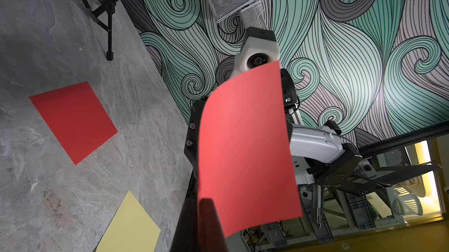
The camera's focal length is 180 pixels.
Question: Check the distance from my fingertips to the red paper at pixel (70, 108).
(A) 599 mm (B) 333 mm
Answer: B

